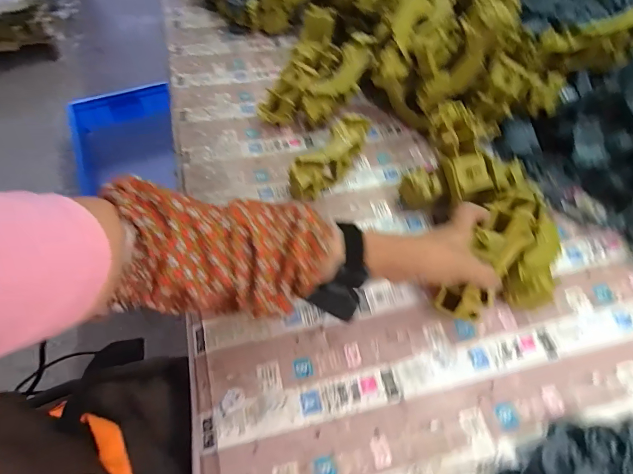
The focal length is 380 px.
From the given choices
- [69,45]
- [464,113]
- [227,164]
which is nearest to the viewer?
[464,113]

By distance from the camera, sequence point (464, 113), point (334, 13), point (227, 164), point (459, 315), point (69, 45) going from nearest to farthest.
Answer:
point (459, 315) → point (464, 113) → point (227, 164) → point (334, 13) → point (69, 45)

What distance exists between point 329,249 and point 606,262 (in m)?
0.400

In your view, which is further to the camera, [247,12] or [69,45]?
[69,45]

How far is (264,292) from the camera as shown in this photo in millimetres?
334

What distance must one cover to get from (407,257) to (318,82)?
36.9cm

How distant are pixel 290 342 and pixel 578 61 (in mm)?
553

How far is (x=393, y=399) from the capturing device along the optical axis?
393 millimetres

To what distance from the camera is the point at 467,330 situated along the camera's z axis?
43.4 centimetres

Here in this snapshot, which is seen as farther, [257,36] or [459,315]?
[257,36]

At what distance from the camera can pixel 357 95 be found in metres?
0.674

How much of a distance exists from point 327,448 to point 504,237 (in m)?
0.291

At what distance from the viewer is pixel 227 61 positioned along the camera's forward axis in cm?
75.3

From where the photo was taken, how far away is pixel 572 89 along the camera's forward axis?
0.537 meters

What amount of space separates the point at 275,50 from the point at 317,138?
281 millimetres

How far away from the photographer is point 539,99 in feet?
1.820

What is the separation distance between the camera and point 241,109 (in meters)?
0.664

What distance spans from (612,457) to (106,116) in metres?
1.955

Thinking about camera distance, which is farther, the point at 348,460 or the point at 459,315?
the point at 459,315

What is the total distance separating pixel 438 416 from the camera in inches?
15.15

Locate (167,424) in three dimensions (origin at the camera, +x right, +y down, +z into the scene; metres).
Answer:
(-0.166, 0.210, 0.432)

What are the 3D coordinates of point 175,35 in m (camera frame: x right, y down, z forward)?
(-0.287, -0.412, 0.787)

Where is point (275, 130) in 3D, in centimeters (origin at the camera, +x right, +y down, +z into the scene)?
(-6.8, -17.4, 62.8)
